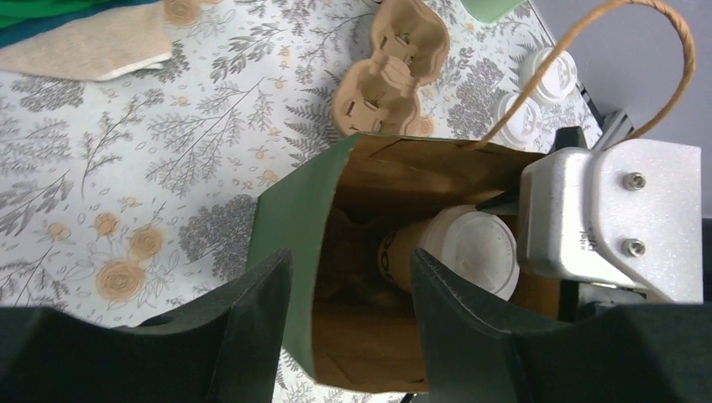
Query: Estimate the distance between the fingertips and the paper bag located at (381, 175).
Result: 11.1 cm
Query: What is the forward (approach-axis) distance from the jaw tips to the cup located at (466, 237)?
Result: 7.2 cm
Query: From the wrist camera, does the cup located at (466, 237) show up left or right of the gripper?
Result: right
